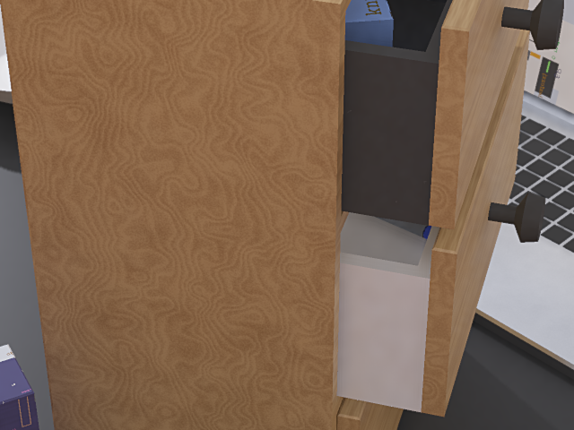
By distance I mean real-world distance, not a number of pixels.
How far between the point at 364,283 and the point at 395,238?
15.3cm

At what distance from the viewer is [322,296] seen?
767 millimetres

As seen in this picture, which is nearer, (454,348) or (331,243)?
(331,243)

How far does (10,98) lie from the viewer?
1.233 metres

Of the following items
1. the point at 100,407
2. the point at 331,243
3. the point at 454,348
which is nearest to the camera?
the point at 331,243

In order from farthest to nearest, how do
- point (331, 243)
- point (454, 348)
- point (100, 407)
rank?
1. point (100, 407)
2. point (454, 348)
3. point (331, 243)

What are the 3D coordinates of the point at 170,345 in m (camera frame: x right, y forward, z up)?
(-0.059, 0.816, -0.067)

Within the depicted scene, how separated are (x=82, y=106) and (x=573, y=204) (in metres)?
0.511

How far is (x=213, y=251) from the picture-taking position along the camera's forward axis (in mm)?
770

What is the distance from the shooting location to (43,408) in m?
1.004

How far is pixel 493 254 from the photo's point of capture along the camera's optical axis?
1.106 meters

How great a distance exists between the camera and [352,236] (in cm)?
92.8

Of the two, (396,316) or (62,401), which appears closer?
(396,316)

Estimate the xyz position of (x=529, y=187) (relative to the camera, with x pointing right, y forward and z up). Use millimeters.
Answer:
(177, 1169, 20)

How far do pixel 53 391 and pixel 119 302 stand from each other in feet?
0.280

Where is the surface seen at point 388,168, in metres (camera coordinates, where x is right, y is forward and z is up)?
(0.047, 0.731, 0.021)

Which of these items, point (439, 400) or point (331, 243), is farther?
point (439, 400)

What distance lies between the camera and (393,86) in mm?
704

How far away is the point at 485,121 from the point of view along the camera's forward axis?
2.593 ft

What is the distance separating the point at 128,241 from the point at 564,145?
0.520 meters

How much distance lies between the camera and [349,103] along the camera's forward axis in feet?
2.350

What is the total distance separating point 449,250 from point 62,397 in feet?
0.795
